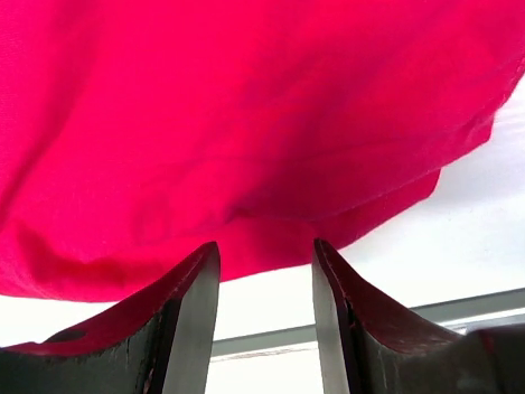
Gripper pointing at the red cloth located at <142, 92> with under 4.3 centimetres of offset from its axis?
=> No.
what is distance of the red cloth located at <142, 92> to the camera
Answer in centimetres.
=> 13.5
